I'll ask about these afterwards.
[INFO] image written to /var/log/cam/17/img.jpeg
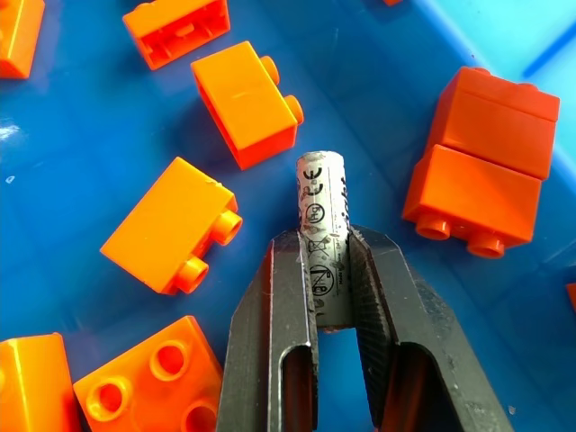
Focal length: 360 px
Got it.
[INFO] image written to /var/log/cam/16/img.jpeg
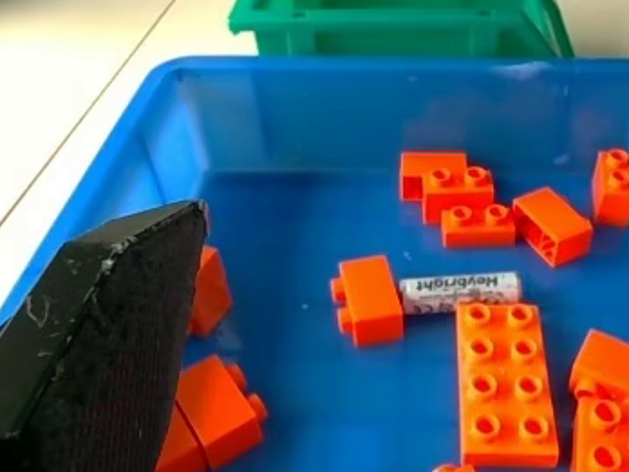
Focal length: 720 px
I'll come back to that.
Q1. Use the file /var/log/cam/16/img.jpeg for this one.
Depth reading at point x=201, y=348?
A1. 271 mm

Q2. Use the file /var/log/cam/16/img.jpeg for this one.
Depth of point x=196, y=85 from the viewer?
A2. 329 mm

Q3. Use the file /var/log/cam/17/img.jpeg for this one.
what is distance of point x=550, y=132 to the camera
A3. 99 mm

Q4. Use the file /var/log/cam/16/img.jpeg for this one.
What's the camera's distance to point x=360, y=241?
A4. 307 mm

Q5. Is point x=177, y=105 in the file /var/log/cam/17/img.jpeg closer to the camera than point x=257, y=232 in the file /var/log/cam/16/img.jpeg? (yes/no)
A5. yes

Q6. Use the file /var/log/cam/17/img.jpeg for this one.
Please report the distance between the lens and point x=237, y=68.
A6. 103 mm

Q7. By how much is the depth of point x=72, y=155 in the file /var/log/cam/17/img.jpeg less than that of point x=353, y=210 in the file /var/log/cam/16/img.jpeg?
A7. 213 mm

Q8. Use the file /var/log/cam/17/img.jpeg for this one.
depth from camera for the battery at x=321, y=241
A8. 88 mm

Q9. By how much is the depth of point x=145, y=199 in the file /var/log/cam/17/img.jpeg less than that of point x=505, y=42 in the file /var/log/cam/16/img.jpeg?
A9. 220 mm

